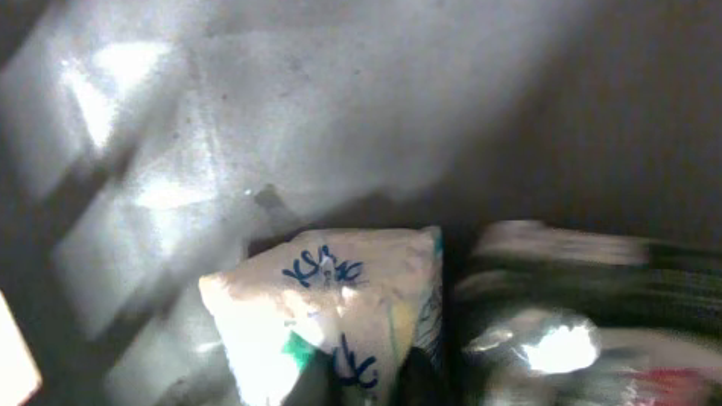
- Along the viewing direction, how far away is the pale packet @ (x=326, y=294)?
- Roughly 0.086m
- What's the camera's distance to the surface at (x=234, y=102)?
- Roughly 0.096m
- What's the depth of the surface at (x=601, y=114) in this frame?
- Roughly 0.093m
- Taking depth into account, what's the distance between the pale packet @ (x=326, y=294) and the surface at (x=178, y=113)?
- Roughly 0.046m
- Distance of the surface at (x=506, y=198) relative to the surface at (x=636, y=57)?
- Roughly 0.035m
